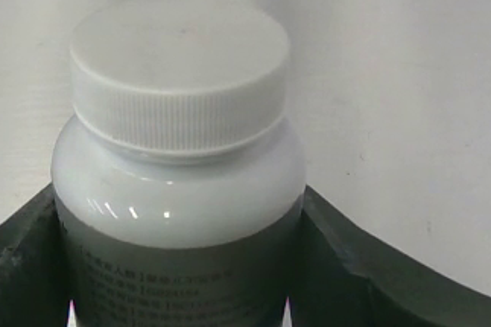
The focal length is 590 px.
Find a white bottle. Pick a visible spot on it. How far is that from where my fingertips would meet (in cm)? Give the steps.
Where the fingertips would meet: pixel (182, 194), depth ~ 14.9 cm
White bottle: pixel (180, 174), depth ~ 9.9 cm
Forward = object depth - fingertip depth = 9.9 - 14.9 = -5.0 cm
Right of the fingertips ~ 0.0 cm
Down from the fingertips ~ -0.9 cm
Straight-line distance = sqrt(forward**2 + right**2 + down**2) = sqrt((-5.0)**2 + 0.0**2 + (-0.9)**2) = 5.1 cm
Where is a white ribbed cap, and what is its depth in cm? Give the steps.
Location: (180, 75)
Opposite edges: (73, 76), (285, 76)
Apparent span = 285 - 73 = 212 px
Physical span ~ 3.5 cm
Distance from the camera = focal length * physical span / apparent span = 590 * 3.5 / 212 = 9.7 cm
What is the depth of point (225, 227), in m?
0.101
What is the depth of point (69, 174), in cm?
10.8
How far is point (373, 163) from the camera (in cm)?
32.7
